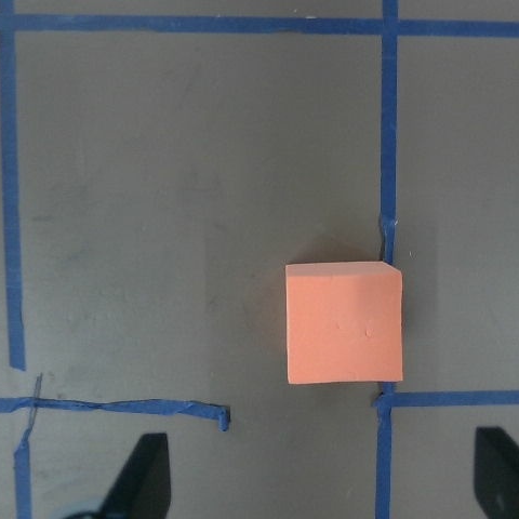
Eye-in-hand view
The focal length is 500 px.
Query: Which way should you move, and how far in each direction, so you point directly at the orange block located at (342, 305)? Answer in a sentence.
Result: Aiming the tool tip at the orange block located at (342, 305) without moving forward requires 1.9 cm right and 2.4 cm up.
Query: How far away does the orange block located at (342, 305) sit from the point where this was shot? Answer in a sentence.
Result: Along the camera's viewing axis, the orange block located at (342, 305) is 26.4 cm out.
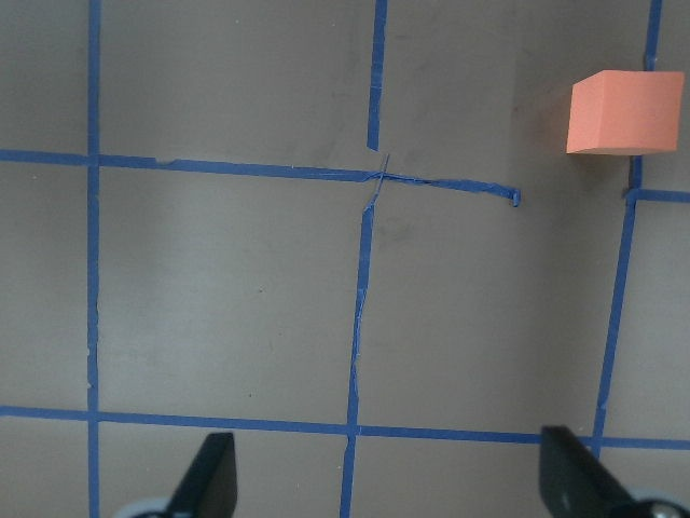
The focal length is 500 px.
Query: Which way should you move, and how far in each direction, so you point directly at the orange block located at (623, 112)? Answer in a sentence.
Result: Aiming the tool tip at the orange block located at (623, 112) without moving forward requires 19.7 cm right and 14.7 cm up.
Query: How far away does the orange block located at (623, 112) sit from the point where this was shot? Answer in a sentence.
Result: Along the camera's viewing axis, the orange block located at (623, 112) is 38.0 cm out.
